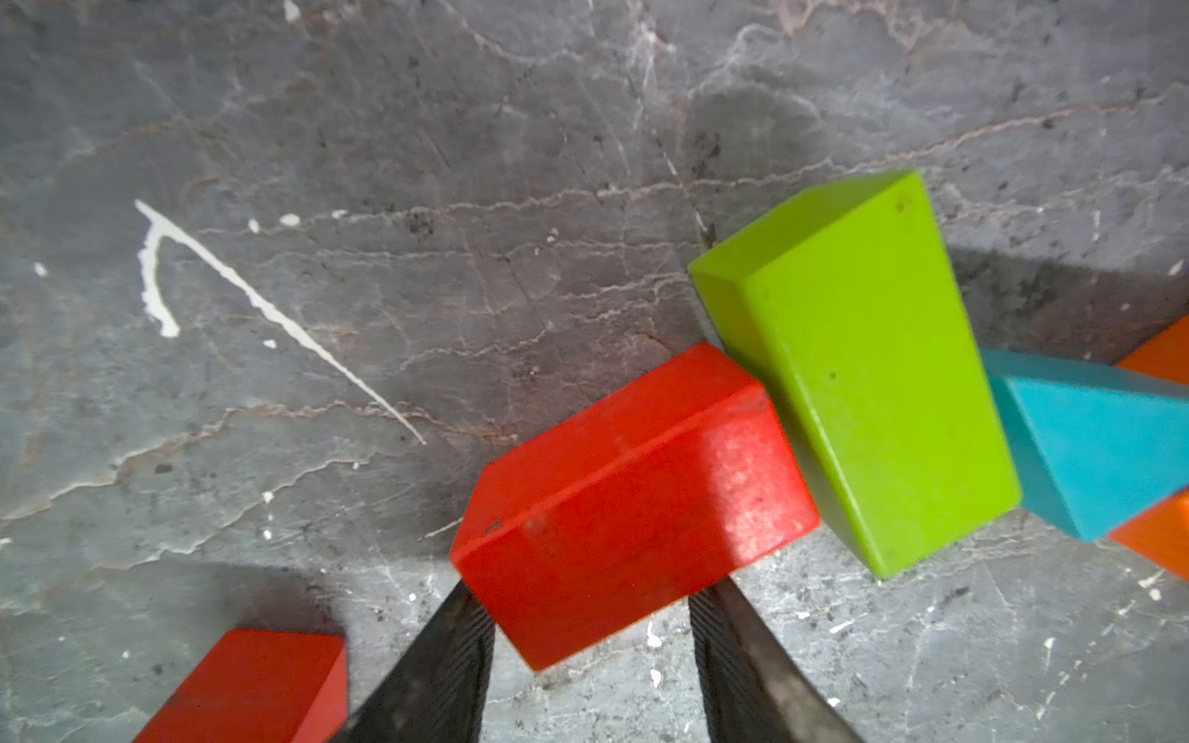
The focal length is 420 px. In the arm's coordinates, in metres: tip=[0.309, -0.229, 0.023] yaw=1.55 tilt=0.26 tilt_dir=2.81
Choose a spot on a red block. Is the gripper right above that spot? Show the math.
Red block: at (650, 496)
Spot straight below the gripper: (590, 558)
Offset right in the image ≈ 0.008 m
Offset up in the image ≈ 0.034 m
Image right, in the arm's axes = (cos(yaw), sin(yaw)) = (cos(1.55), sin(1.55)) = (0.021, 1.000)
Image up, in the arm's axes = (-sin(yaw), cos(yaw)) = (-1.000, 0.021)
Move = offset right * image right + offset up * image up = 0.008 * (0.021, 1.000) + 0.034 * (-1.000, 0.021) = (-0.034, 0.009) m
Target = tip + move = (0.309, -0.229) + (-0.034, 0.009) = (0.275, -0.220) m
Distance to move = sqrt((-0.034)^2 + 0.009^2) = 0.035 m
Lined up (within 0.02 m)? 0.035 >= 0.02, so no
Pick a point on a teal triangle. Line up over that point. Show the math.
Teal triangle: at (1079, 421)
Spot straight below the gripper: (590, 558)
Offset right in the image ≈ 0.081 m
Offset up in the image ≈ 0.044 m
Image right, in the arm's axes = (cos(yaw), sin(yaw)) = (cos(1.55), sin(1.55)) = (0.021, 1.000)
Image up, in the arm's axes = (-sin(yaw), cos(yaw)) = (-1.000, 0.021)
Move = offset right * image right + offset up * image up = 0.081 * (0.021, 1.000) + 0.044 * (-1.000, 0.021) = (-0.042, 0.082) m
Target = tip + move = (0.309, -0.229) + (-0.042, 0.082) = (0.267, -0.147) m
Distance to move = sqrt((-0.042)^2 + 0.082^2) = 0.092 m
Lined up before moving (within 0.02 m)? 0.092 >= 0.02, so no
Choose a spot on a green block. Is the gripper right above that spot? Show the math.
Green block: at (831, 300)
Spot straight below the gripper: (590, 558)
Offset right in the image ≈ 0.035 m
Offset up in the image ≈ 0.064 m
Image right, in the arm's axes = (cos(yaw), sin(yaw)) = (cos(1.55), sin(1.55)) = (0.021, 1.000)
Image up, in the arm's axes = (-sin(yaw), cos(yaw)) = (-1.000, 0.021)
Move = offset right * image right + offset up * image up = 0.035 * (0.021, 1.000) + 0.064 * (-1.000, 0.021) = (-0.063, 0.036) m
Target = tip + move = (0.309, -0.229) + (-0.063, 0.036) = (0.246, -0.193) m
Distance to move = sqrt((-0.063)^2 + 0.036^2) = 0.073 m
Lined up (within 0.02 m)? 0.073 >= 0.02, so no
